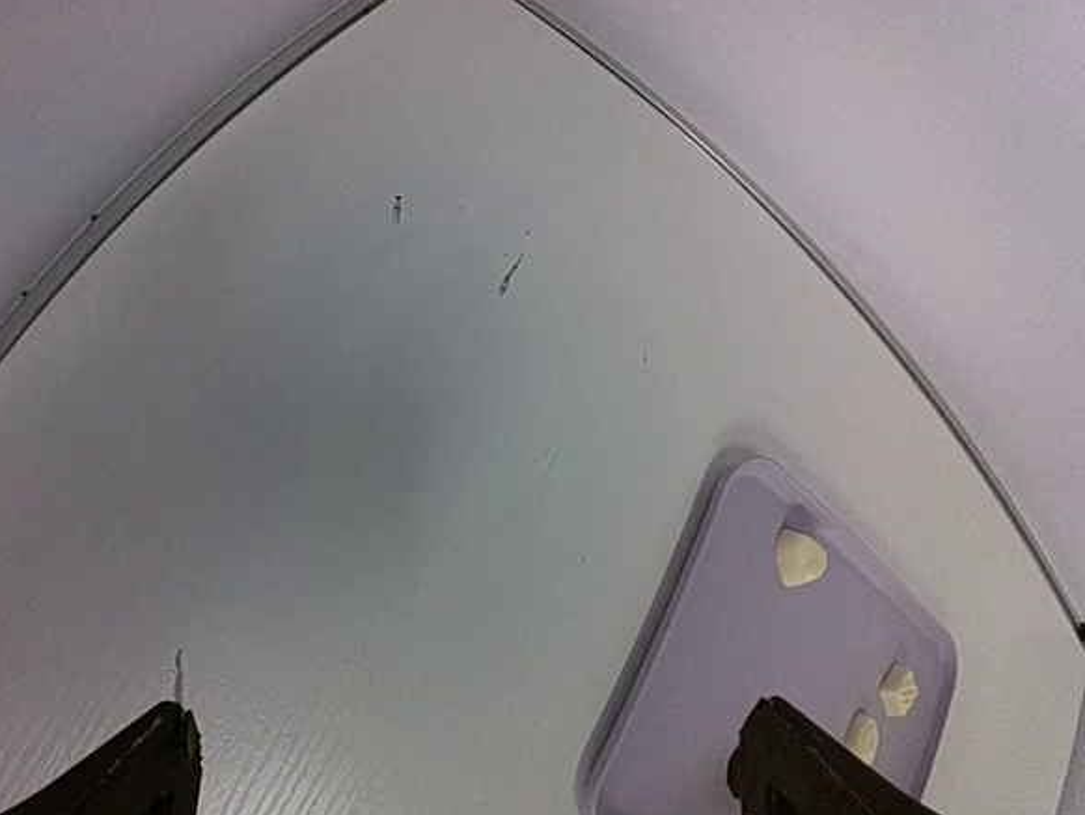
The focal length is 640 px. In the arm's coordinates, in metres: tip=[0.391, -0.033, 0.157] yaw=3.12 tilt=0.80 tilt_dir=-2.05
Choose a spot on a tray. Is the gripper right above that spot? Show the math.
Tray: at (713, 694)
Spot straight below the gripper: (304, 652)
Error right in the picture ≈ 0.200 m
Error up in the picture ≈ -0.033 m
Picture right, in the arm's axes = (cos(yaw), sin(yaw)) = (cos(3.12), sin(3.12)) = (-1.000, 0.022)
Picture up, in the arm's axes = (-sin(yaw), cos(yaw)) = (-0.022, -1.000)
Move = error right · picture right + error up · picture up = 0.200 · (-1.000, 0.022) + (-0.033) · (-0.022, -1.000) = (-0.199, 0.037) m
Goal = tip + move = (0.391, -0.033) + (-0.199, 0.037) = (0.192, 0.004) m
Length of the move = √((-0.199)² + 0.037²) = 0.202 m
Lined up (within 0.02 m)? 0.202 ≥ 0.02, so no
